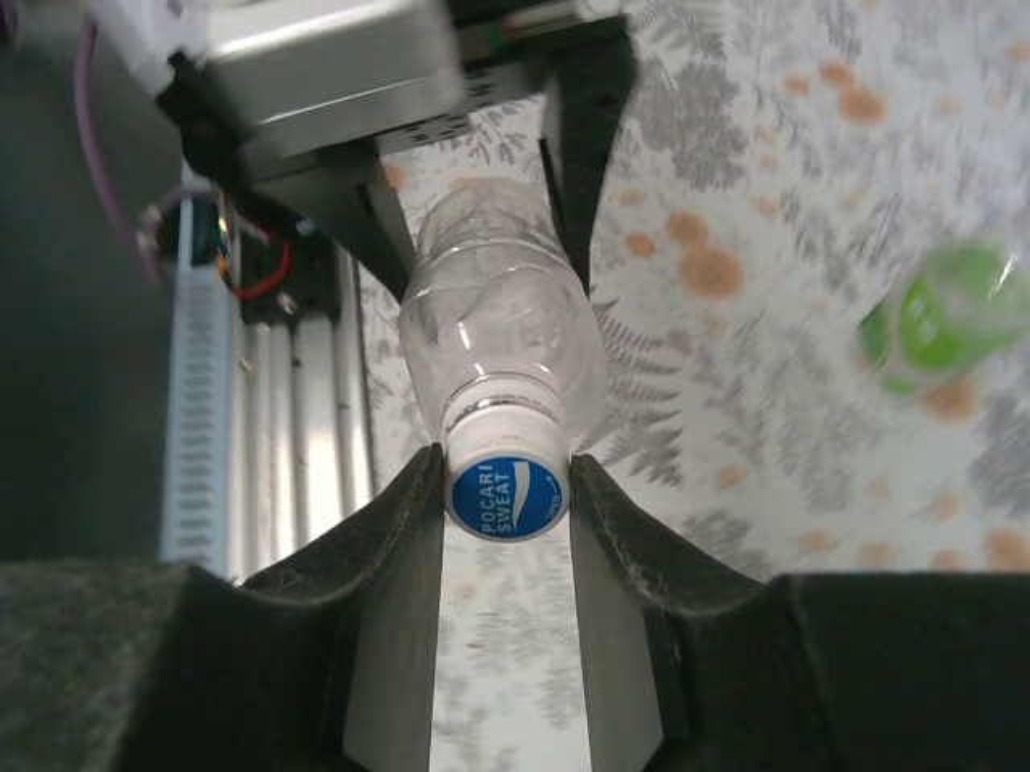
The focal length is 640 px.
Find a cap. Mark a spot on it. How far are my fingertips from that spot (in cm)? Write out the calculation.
Where the fingertips would meet: at (510, 465), depth ~ 14.9 cm
Cap: at (506, 486), depth ~ 13.7 cm
Ahead = object depth - fingertip depth = 13.7 - 14.9 = -1.2 cm
Right of the fingertips ~ -0.1 cm
Down from the fingertips ~ 0.3 cm
Straight-line distance = sqrt(ahead**2 + right**2 + down**2) = sqrt((-1.2)**2 + (-0.1)**2 + 0.3**2) = 1.2 cm
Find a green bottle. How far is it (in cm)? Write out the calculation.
Location: (956, 309)
Opposite edges: (921, 262), (979, 360)
Apparent size = sqrt((979 - 921)**2 + (360 - 262)**2) = 114 px
True size ~ 6.2 cm
Distance from the camera = focal length * true size / apparent size = 640 * 6.2 / 114 = 34.8 cm
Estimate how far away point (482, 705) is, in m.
0.348
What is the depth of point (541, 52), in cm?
15.9
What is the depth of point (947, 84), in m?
0.535
